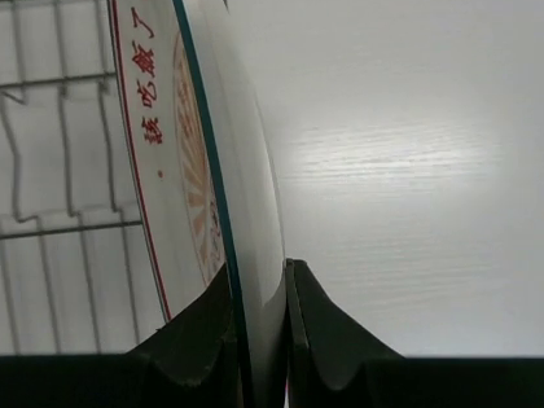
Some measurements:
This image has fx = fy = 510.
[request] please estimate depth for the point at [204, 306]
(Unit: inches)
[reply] Roughly 4.0 inches.
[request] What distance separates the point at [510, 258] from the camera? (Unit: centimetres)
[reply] That's 40.0 centimetres.
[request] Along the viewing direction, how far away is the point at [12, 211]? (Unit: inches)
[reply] 15.4 inches from the camera.
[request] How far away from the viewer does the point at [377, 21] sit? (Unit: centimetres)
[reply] The depth is 38.3 centimetres.
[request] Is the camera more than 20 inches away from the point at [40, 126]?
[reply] No
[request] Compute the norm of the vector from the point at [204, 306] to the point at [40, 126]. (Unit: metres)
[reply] ~0.336 metres
